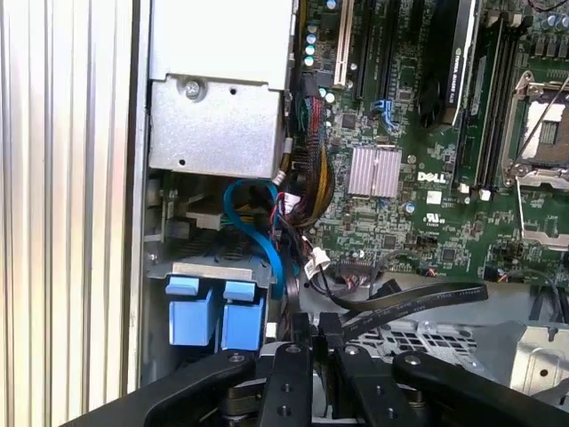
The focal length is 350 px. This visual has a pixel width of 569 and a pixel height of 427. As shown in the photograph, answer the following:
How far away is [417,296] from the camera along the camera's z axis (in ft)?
0.641

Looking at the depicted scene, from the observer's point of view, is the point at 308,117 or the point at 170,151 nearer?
the point at 170,151

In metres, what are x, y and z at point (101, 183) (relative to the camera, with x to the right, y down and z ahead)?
(-0.179, -0.033, 0.340)

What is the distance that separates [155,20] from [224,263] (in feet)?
0.418

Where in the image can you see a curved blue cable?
(268,250)

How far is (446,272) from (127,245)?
0.934ft

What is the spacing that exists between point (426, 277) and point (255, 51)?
271 mm

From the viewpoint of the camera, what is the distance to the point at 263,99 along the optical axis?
17.0cm

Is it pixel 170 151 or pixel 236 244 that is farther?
pixel 236 244

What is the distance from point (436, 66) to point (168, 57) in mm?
197

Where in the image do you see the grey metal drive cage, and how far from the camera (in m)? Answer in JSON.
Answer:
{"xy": [212, 268], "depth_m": 0.192}

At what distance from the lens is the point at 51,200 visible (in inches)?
13.41

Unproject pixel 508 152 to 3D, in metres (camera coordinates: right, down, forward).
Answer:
(0.202, -0.058, 0.314)

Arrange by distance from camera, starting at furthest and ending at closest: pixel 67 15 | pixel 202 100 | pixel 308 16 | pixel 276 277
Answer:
pixel 67 15 > pixel 308 16 > pixel 276 277 > pixel 202 100

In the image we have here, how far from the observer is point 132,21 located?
6.30 inches

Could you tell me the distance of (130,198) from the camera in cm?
17.3

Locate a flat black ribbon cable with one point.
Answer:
(418, 297)

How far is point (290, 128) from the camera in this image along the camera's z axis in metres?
0.312

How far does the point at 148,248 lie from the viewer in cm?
19.4

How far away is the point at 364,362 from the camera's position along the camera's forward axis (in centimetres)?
10.7
